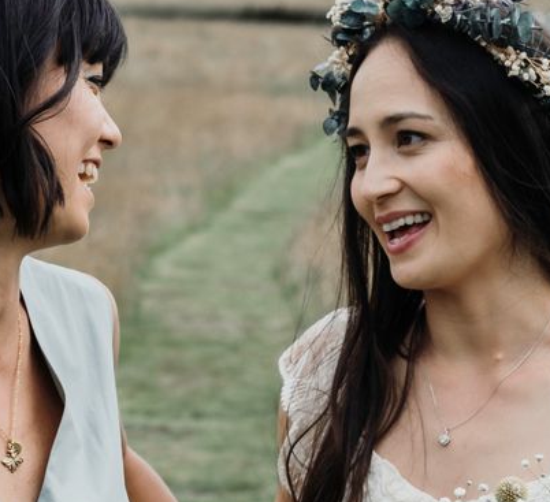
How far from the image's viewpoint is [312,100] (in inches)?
1049

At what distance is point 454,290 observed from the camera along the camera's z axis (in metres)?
3.05

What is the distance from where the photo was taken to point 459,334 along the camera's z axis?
3.09 m

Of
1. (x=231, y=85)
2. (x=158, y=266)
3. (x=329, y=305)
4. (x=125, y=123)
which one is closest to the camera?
(x=329, y=305)

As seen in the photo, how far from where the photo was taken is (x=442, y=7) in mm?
3017

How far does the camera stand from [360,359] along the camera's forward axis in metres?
3.12

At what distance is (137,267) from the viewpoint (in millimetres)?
13530

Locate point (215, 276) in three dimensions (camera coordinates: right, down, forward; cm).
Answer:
(-48, 21, 1374)

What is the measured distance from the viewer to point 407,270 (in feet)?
9.56

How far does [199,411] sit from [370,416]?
6.82m

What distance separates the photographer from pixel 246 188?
1890 centimetres

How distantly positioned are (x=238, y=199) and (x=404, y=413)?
15149 mm

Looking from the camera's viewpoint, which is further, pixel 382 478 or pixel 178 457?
pixel 178 457

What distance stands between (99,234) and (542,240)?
11136 millimetres

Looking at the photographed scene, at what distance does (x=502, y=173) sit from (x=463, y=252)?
158mm

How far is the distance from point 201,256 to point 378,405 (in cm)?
1162

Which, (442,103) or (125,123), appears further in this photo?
(125,123)

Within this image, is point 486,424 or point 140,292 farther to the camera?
point 140,292

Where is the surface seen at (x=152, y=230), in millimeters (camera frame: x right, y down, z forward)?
(-1098, -184, 15221)

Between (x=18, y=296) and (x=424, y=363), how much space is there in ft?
2.67

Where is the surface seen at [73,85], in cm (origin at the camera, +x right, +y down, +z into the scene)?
(-30, -24, 252)

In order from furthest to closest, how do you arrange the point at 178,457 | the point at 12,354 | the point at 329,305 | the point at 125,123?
the point at 125,123 > the point at 329,305 > the point at 178,457 > the point at 12,354

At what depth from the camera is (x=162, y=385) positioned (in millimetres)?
10388
